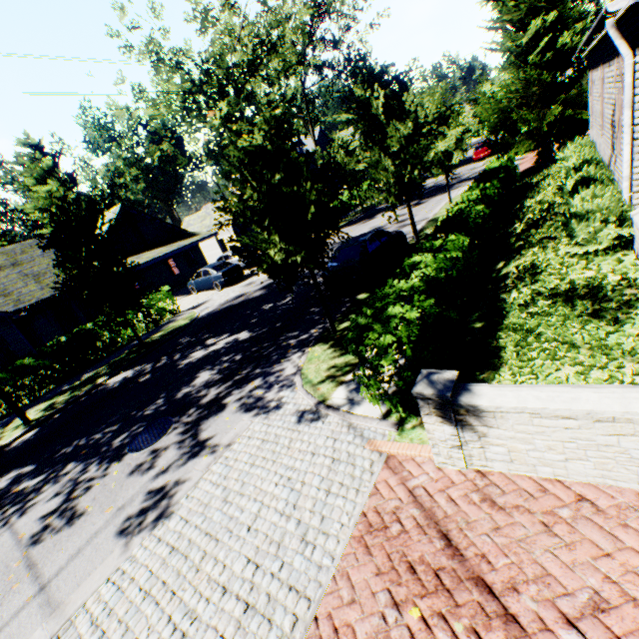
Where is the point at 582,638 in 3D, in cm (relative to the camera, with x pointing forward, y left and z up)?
(244, -201, -244)

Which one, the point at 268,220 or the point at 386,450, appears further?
the point at 268,220

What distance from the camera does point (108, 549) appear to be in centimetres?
520

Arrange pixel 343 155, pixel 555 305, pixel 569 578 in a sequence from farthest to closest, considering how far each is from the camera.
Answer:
pixel 343 155 > pixel 555 305 > pixel 569 578

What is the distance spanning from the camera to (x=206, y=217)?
38156mm

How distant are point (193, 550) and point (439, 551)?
3.43 metres

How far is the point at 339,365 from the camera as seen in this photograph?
7.58 m

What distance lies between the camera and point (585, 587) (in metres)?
2.67

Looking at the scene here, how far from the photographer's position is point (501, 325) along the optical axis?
618 cm

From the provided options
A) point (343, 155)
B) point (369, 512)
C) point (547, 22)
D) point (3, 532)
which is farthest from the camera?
point (343, 155)

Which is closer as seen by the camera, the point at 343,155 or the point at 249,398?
the point at 249,398

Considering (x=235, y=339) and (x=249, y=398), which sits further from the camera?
(x=235, y=339)

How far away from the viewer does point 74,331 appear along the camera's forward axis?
606 inches

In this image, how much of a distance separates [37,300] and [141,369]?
1524cm

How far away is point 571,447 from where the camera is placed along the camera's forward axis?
3.24m

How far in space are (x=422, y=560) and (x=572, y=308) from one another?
4768mm

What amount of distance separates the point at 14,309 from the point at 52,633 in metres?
23.4

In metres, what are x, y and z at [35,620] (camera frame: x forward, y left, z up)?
(4.54, 4.04, -4.28)

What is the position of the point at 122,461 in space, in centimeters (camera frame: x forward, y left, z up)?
(732, 452, -326)

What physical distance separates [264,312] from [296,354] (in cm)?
509

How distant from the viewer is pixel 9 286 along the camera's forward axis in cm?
2173

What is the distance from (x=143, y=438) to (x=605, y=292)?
1011cm

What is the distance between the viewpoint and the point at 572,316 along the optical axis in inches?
210
